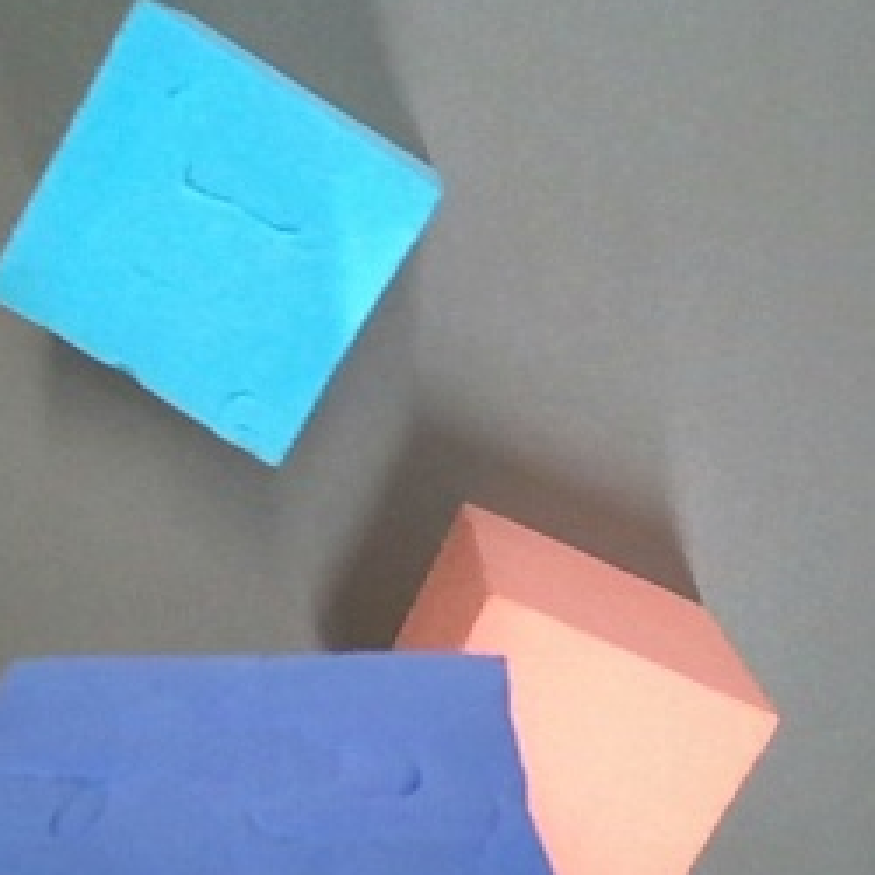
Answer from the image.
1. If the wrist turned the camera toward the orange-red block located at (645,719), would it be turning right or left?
right
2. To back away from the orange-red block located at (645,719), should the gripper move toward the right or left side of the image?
left
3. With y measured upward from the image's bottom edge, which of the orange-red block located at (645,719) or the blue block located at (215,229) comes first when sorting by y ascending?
the orange-red block
